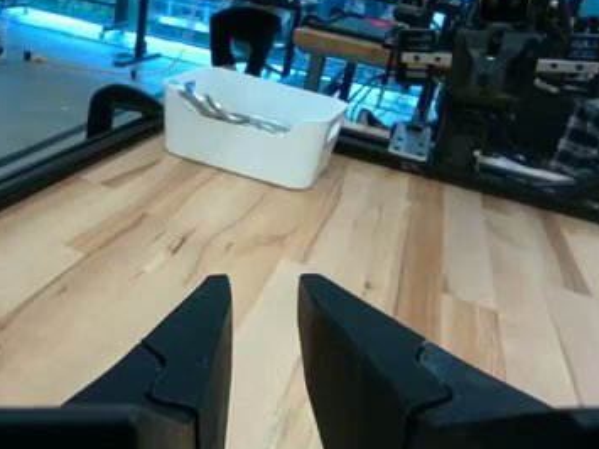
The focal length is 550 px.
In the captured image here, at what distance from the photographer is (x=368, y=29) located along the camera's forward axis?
2.258m

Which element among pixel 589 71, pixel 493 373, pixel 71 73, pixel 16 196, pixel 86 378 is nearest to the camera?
pixel 86 378

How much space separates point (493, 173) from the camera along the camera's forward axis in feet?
2.517

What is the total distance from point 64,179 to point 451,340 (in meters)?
0.371

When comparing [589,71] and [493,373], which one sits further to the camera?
[589,71]

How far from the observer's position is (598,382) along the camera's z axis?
41.7cm

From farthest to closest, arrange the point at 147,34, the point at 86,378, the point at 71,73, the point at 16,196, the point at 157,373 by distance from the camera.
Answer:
the point at 147,34
the point at 71,73
the point at 16,196
the point at 86,378
the point at 157,373

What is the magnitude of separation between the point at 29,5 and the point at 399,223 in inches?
205.46

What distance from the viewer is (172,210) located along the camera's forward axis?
0.505 m

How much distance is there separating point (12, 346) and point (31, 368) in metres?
0.022

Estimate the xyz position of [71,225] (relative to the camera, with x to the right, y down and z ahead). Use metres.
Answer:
(-0.192, 0.001, 0.437)

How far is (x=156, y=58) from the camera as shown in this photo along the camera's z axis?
464.2 centimetres

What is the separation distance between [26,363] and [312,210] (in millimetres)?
342

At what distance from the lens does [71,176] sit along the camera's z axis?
1.701ft

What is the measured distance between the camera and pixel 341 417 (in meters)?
0.083

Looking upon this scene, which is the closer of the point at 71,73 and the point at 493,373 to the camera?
the point at 493,373

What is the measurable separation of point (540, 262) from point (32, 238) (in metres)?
0.479

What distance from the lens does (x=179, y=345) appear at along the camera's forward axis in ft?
0.240

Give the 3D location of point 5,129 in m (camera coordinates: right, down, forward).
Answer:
(-1.575, -0.510, 2.711)

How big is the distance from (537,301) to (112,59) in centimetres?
446.7

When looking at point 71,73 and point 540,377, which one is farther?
point 71,73

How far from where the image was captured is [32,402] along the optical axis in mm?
271

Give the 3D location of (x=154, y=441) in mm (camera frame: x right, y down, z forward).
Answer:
(-10, 14, 35)
